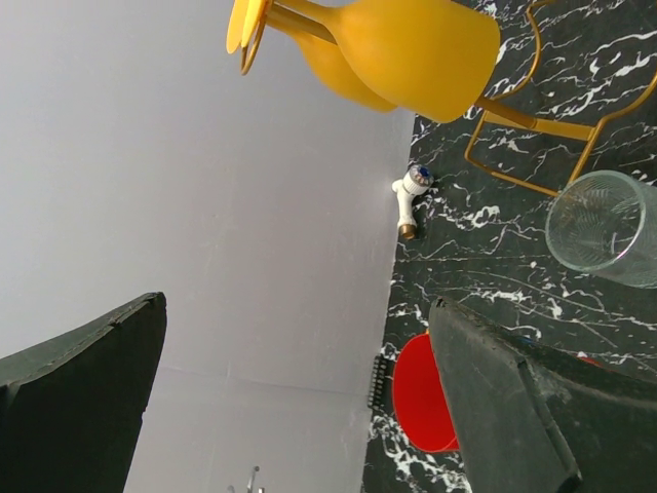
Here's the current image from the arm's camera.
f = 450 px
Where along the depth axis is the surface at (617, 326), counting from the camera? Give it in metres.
0.382 m or so.
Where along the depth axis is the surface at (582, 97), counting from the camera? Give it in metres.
0.461 m or so.
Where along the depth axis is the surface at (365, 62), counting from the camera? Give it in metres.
0.317 m or so.
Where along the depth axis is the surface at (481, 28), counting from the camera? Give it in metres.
0.312 m or so.
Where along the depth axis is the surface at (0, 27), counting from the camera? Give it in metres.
0.496 m or so.
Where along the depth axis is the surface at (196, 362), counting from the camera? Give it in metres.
0.571 m or so.
